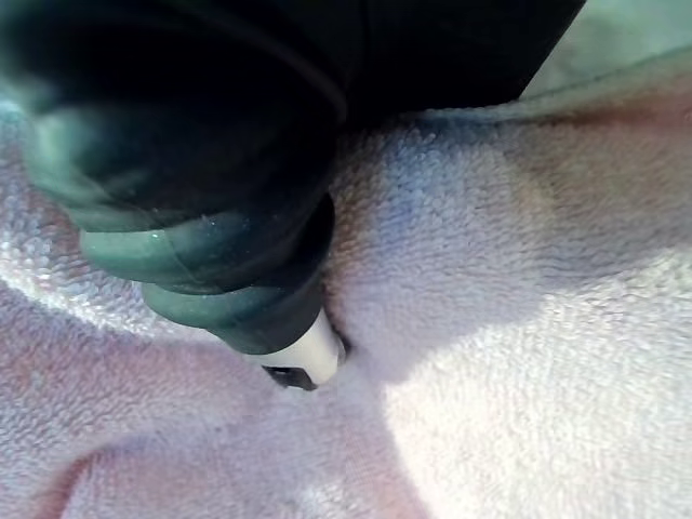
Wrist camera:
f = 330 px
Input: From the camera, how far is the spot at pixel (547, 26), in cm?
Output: It's 7.2 cm away.
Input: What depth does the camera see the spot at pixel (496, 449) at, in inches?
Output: About 3.7 in.
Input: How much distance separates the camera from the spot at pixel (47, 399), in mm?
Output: I'd say 80 mm.
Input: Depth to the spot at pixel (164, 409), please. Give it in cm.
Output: 9.4 cm, roughly.
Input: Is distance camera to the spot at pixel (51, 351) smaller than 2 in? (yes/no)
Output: No.
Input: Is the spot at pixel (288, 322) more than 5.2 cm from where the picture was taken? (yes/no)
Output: Yes.
